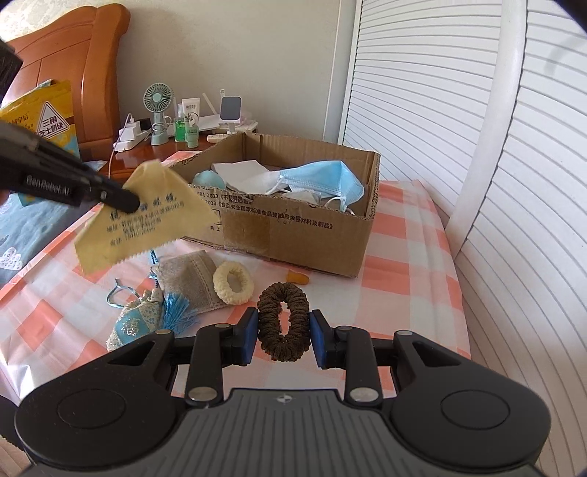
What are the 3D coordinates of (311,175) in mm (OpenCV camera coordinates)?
(35, -108, 376)

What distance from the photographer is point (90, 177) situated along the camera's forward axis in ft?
0.452

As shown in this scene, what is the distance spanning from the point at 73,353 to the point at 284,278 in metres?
0.233

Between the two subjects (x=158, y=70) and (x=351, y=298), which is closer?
(x=351, y=298)

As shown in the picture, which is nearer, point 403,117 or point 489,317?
point 489,317

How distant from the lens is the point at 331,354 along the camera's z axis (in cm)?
9.0

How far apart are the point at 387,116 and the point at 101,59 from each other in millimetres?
933

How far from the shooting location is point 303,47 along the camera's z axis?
0.813 meters

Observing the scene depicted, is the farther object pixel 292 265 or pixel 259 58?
pixel 259 58

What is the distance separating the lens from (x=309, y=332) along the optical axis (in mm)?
128

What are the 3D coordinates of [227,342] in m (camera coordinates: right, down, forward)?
(-0.021, 0.032, 0.091)

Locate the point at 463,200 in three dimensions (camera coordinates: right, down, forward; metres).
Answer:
(0.276, -0.080, 0.357)

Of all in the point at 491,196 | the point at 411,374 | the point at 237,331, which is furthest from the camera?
the point at 491,196

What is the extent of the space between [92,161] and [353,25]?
3.494ft

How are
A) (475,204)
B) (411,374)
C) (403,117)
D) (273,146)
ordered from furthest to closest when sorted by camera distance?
(403,117) → (273,146) → (475,204) → (411,374)

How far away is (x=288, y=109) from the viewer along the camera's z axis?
0.973 meters

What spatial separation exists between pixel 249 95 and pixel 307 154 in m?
0.650

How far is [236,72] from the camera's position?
0.853 m

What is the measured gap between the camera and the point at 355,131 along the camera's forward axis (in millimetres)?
873

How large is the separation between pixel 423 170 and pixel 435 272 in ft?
1.029

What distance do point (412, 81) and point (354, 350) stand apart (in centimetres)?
66.1

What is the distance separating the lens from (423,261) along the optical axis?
319mm

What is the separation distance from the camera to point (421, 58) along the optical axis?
17.39 inches
